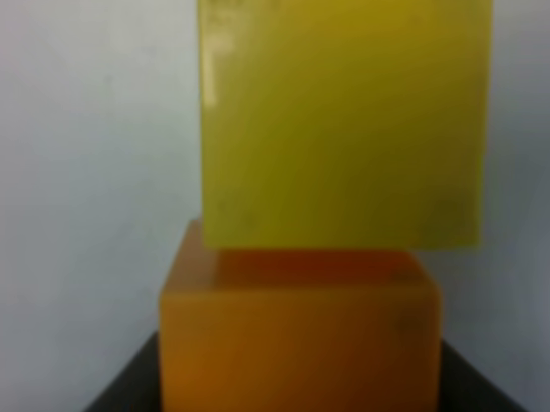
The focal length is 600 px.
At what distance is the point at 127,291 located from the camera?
132 mm

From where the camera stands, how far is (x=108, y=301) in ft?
0.433

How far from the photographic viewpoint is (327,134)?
86mm

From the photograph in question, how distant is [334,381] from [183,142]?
60 mm

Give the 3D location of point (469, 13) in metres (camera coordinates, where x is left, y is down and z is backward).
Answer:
(-0.027, -0.026, -0.084)

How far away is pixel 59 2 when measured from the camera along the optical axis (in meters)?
0.121

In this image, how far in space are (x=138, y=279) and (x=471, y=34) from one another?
0.274ft

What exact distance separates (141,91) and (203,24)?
4.6cm

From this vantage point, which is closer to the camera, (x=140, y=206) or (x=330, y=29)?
(x=330, y=29)

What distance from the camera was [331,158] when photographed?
0.284ft

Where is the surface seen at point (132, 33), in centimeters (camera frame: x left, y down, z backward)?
(2.9, -3.5, -12.2)

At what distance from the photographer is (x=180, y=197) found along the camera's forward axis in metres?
0.129

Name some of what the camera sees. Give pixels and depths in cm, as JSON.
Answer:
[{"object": "yellow cube", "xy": [342, 103], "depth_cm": 8.5}, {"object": "orange cube", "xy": [299, 365], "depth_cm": 9.2}]

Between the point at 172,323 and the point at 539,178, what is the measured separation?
87 millimetres

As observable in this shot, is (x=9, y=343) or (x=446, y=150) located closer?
(x=446, y=150)

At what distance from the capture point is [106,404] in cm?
9.6

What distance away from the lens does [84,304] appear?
5.19 inches
